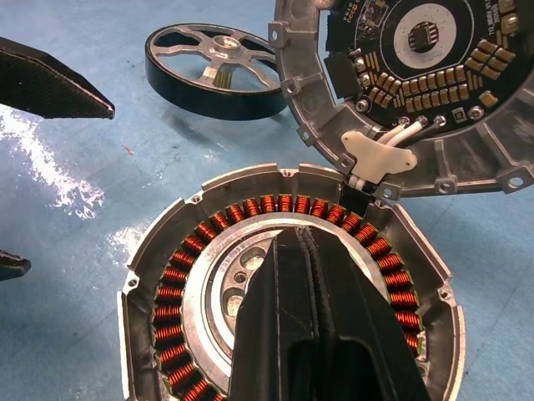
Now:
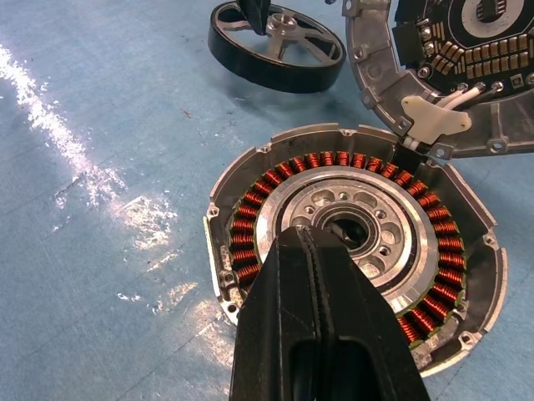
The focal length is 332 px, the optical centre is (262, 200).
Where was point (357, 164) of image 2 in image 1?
[300, 209]
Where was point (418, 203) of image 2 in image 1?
[367, 251]
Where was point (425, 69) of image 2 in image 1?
[363, 102]
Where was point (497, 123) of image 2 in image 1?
[443, 160]
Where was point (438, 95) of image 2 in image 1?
[380, 130]
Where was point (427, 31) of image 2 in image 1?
[360, 61]
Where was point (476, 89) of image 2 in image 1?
[417, 124]
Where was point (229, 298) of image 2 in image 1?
[144, 391]
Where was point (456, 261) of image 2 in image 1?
[411, 321]
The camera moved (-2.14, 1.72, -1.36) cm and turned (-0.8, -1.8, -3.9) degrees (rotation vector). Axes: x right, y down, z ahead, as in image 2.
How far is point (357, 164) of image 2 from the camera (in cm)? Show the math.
Same point in image 1: (300, 209)
Lens distortion: small
With the camera's turn undone = (300, 209) rotated by (0.8, 1.8, 3.9) degrees = (310, 207)
Disparity in x = 310 - 357 = -47 px
Pixels from centre = 310 - 262 = 48 px
Depth = (focal length * move right - pixels from centre * move ahead) / disparity = (332 * (-2.14) - 48 * (-1.36)) / (-47) = (-710.48 - (-65.28)) / (-47) = -645.2 / (-47) = 13.7 cm
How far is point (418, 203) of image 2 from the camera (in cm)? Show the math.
Same point in image 1: (367, 251)
Lens distortion: small
With the camera's turn undone = (367, 251) rotated by (0.8, 1.8, 3.9) degrees = (375, 254)
Disparity in y = 254 - 203 = 51 px
Pixels from centre = 254 - 200 = 54 px
Depth = (focal length * move down - pixels from centre * move ahead) / disparity = (332 * 1.72 - 54 * (-1.36)) / 51 = (571.04 - (-73.44)) / 51 = 644.48 / 51 = 12.6 cm
